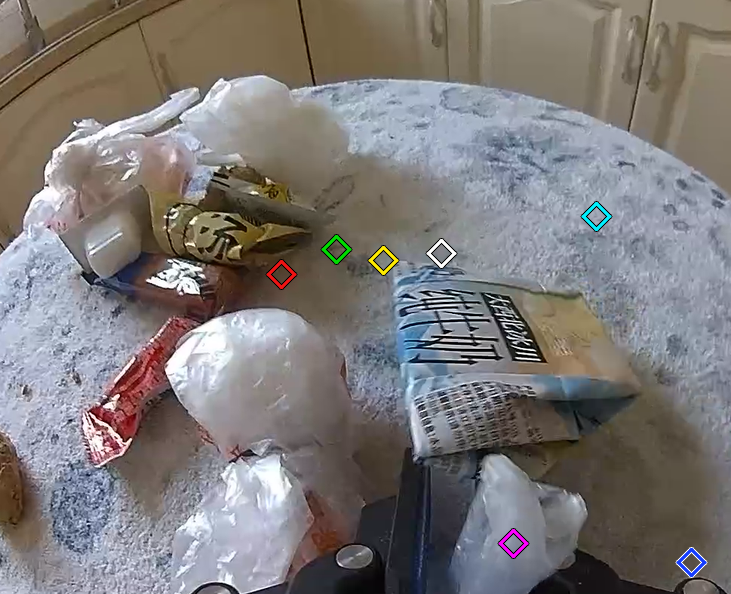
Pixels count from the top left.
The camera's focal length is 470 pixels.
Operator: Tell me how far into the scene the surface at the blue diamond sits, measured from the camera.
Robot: ~95 millimetres.
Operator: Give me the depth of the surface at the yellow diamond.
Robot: ~197 millimetres.
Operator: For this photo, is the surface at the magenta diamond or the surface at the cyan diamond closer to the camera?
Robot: The surface at the magenta diamond.
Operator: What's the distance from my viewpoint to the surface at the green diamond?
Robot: ~206 millimetres.
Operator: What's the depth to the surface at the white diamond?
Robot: ~194 millimetres.
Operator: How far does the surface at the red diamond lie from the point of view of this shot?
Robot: ~201 millimetres.
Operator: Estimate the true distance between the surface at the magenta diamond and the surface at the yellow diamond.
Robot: ~140 millimetres.
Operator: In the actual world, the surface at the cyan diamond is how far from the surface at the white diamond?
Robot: ~75 millimetres.
